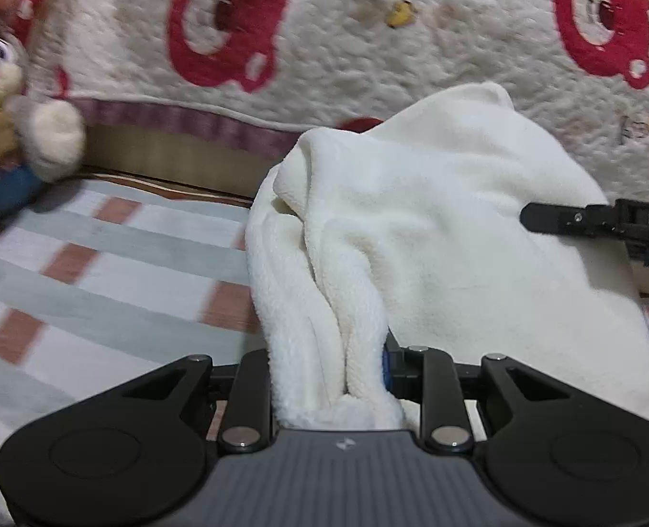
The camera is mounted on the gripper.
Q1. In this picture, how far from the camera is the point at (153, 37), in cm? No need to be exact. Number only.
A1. 43

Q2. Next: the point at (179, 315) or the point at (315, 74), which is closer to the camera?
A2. point at (179, 315)

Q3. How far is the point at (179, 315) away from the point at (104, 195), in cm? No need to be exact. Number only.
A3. 29

